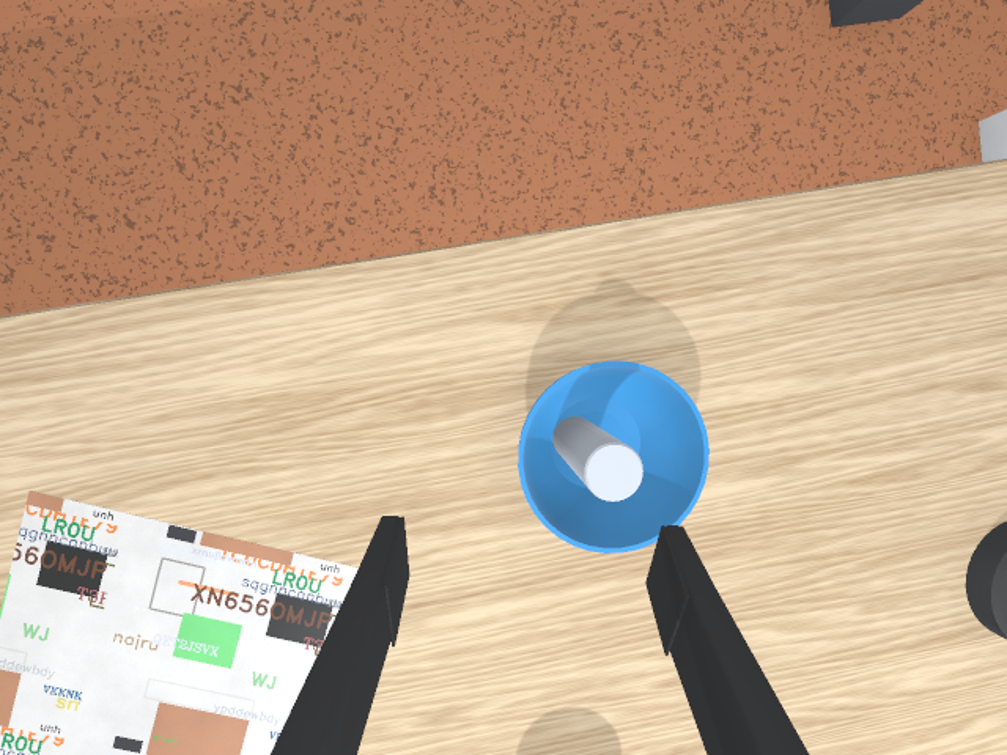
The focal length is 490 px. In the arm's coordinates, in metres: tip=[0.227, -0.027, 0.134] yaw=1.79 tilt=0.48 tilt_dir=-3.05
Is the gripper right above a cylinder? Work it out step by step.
Cylinder: at (598, 458)
Going straight down, the gripper lands at: (494, 432)
Error right in the image ≈ 0.043 m
Error up in the image ≈ 0.006 m (as if seen from straight overhead; perspective puts the point's pixel below the landing spot)
Image right, in the arm's axes = (cos(yaw), sin(yaw)) = (cos(1.79), sin(1.79)) = (-0.217, 0.976)
Image up, in the arm's axes = (-sin(yaw), cos(yaw)) = (-0.976, -0.217)
Move = error right · image right + error up · image up = 0.043 · (-0.217, 0.976) + 0.006 · (-0.976, -0.217) = (-0.015, 0.041) m
Target = tip + move = (0.227, -0.027) + (-0.015, 0.041) = (0.212, 0.014) m
Length of the move = √((-0.015)² + 0.041²) = 0.044 m
Lined up (within 0.02 m)? 0.044 ≥ 0.02, so no
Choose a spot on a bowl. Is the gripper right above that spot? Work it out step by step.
Bowl: at (639, 423)
Going straight down, the gripper lands at: (494, 432)
Error right in the image ≈ 0.093 m
Error up in the image ≈ 0.009 m
Image right, in the arm's axes = (cos(yaw), sin(yaw)) = (cos(1.79), sin(1.79)) = (-0.217, 0.976)
Image up, in the arm's axes = (-sin(yaw), cos(yaw)) = (-0.976, -0.217)
Move = error right · image right + error up · image up = 0.093 · (-0.217, 0.976) + 0.009 · (-0.976, -0.217) = (-0.029, 0.089) m
Target = tip + move = (0.227, -0.027) + (-0.029, 0.089) = (0.198, 0.062) m
Length of the move = √((-0.029)² + 0.089²) = 0.094 m
Lined up (within 0.02 m)? 0.094 ≥ 0.02, so no
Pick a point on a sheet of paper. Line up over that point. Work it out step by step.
Sheet of paper: at (153, 636)
Going straight down, the gripper lands at: (494, 432)
Error right in the image ≈ -0.210 m
Error up in the image ≈ -0.135 m
Image right, in the arm's axes = (cos(yaw), sin(yaw)) = (cos(1.79), sin(1.79)) = (-0.217, 0.976)
Image up, in the arm's axes = (-sin(yaw), cos(yaw)) = (-0.976, -0.217)
Move = error right · image right + error up · image up = -0.210 · (-0.217, 0.976) + (-0.135) · (-0.976, -0.217) = (0.177, -0.176) m
Target = tip + move = (0.227, -0.027) + (0.177, -0.176) = (0.404, -0.203) m
Length of the move = √(0.177² + (-0.176)²) = 0.250 m
Lined up before moving (within 0.02 m)? 0.250 ≥ 0.02, so no
